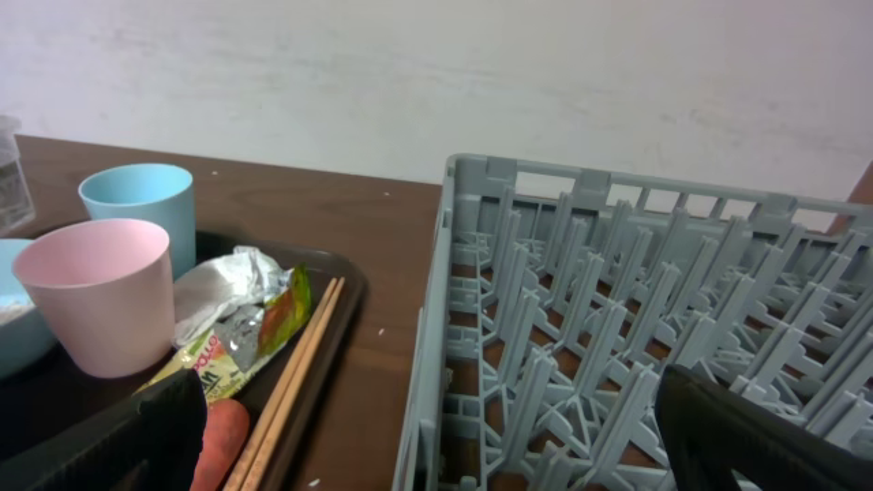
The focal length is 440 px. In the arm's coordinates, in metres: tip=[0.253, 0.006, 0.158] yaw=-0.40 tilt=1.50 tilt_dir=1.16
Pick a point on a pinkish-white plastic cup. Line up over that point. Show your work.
Pinkish-white plastic cup: pixel (92, 270)
Where the gripper would land: below the image
Error right in the image ~ -0.219 m
Error up in the image ~ 0.179 m
Image right, in the arm's axes = (cos(yaw), sin(yaw)) = (cos(-0.40), sin(-0.40)) = (0.921, -0.389)
Image up, in the arm's axes = (-sin(yaw), cos(yaw)) = (0.389, 0.921)
Move = error right * image right + error up * image up = -0.219 * (0.921, -0.389) + 0.179 * (0.389, 0.921) = (-0.132, 0.250) m
Goal = tip + move = (0.253, 0.006) + (-0.132, 0.250) = (0.121, 0.256) m
Distance to move = sqrt((-0.132)**2 + 0.250**2) = 0.283 m
Lined up to begin with (within 0.02 m)? 0.283 >= 0.02, so no
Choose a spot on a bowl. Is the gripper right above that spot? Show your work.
Bowl: pixel (29, 340)
Where the gripper would land: below the image
Error right in the image ~ -0.246 m
Error up in the image ~ 0.147 m
Image right, in the arm's axes = (cos(yaw), sin(yaw)) = (cos(-0.40), sin(-0.40)) = (0.921, -0.389)
Image up, in the arm's axes = (-sin(yaw), cos(yaw)) = (0.389, 0.921)
Move = error right * image right + error up * image up = -0.246 * (0.921, -0.389) + 0.147 * (0.389, 0.921) = (-0.169, 0.231) m
Goal = tip + move = (0.253, 0.006) + (-0.169, 0.231) = (0.084, 0.237) m
Distance to move = sqrt((-0.169)**2 + 0.231**2) = 0.286 m
Lined up (within 0.02 m)? 0.286 >= 0.02, so no
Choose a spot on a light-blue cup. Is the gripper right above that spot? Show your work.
Light-blue cup: pixel (143, 191)
Where the gripper would land: below the image
Error right in the image ~ -0.232 m
Error up in the image ~ 0.269 m
Image right, in the arm's axes = (cos(yaw), sin(yaw)) = (cos(-0.40), sin(-0.40)) = (0.921, -0.389)
Image up, in the arm's axes = (-sin(yaw), cos(yaw)) = (0.389, 0.921)
Move = error right * image right + error up * image up = -0.232 * (0.921, -0.389) + 0.269 * (0.389, 0.921) = (-0.109, 0.338) m
Goal = tip + move = (0.253, 0.006) + (-0.109, 0.338) = (0.144, 0.344) m
Distance to move = sqrt((-0.109)**2 + 0.338**2) = 0.355 m
Lined up (within 0.02 m)? 0.355 >= 0.02, so no
